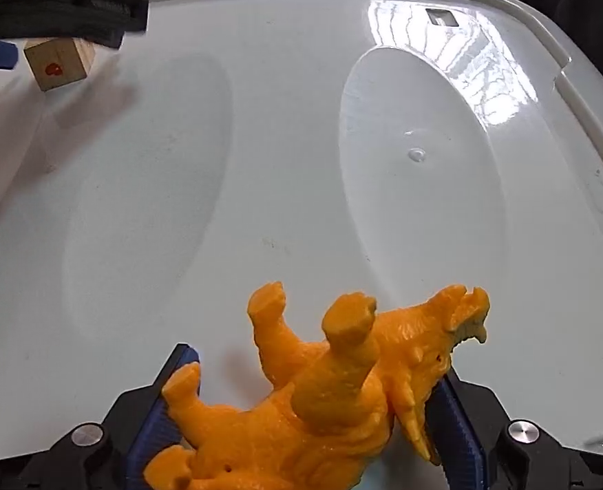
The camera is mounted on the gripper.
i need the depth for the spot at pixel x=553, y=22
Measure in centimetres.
26.1
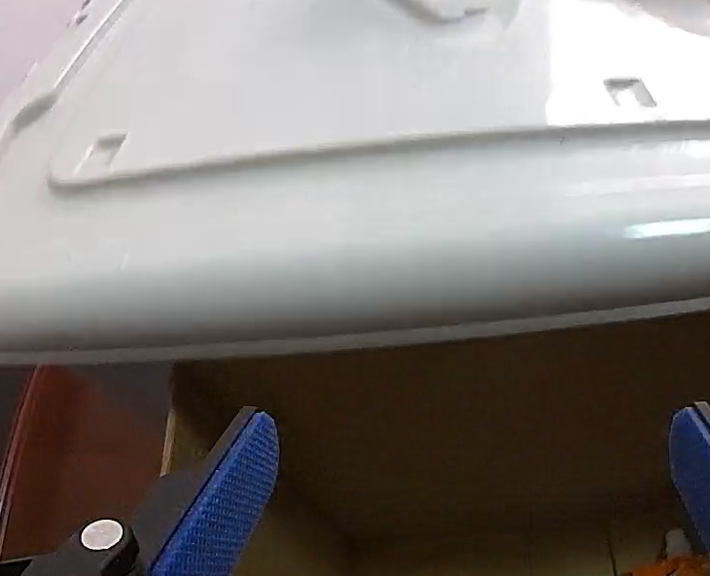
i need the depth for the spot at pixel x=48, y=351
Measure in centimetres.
19.9
